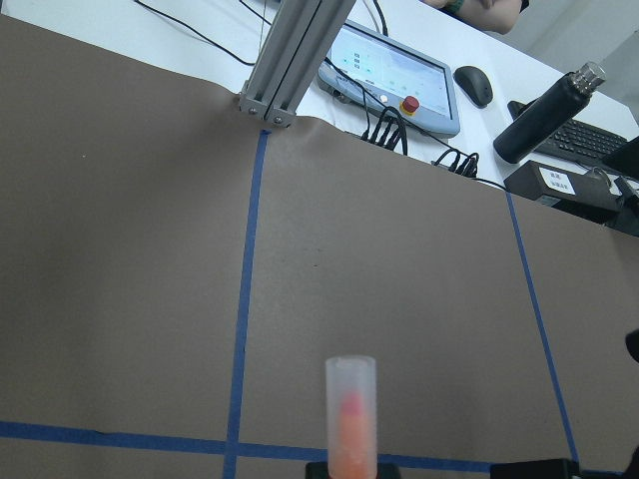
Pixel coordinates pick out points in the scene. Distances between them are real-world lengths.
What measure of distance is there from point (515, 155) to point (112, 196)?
2.655 feet

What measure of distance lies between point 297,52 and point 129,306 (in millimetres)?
307

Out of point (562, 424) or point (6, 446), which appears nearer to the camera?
point (6, 446)

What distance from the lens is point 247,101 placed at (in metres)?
0.544

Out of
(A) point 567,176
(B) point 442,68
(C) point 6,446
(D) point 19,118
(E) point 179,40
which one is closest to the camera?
(C) point 6,446

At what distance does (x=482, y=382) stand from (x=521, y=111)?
0.775m

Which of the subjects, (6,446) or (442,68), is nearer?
(6,446)

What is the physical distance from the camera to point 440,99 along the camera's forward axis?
930 millimetres

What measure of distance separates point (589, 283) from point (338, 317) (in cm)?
44.4

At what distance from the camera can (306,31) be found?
0.472 m

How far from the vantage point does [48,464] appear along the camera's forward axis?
1.037ft

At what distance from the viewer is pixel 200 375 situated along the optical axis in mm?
389

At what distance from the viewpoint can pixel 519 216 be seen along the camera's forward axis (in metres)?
0.705

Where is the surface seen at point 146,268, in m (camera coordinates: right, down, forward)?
(-0.155, 0.025, 0.415)

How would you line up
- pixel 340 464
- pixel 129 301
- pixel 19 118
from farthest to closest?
1. pixel 19 118
2. pixel 129 301
3. pixel 340 464

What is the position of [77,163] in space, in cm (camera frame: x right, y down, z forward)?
(-22.9, -7.4, 43.8)

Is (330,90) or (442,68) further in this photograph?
(442,68)

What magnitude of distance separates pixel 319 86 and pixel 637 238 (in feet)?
2.198

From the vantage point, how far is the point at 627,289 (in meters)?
0.733

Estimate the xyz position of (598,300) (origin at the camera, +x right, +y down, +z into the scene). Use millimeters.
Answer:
(413, 88, 684)

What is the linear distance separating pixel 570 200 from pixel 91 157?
0.811 m

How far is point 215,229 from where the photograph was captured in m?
0.465

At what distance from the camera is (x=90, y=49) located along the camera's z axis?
511mm
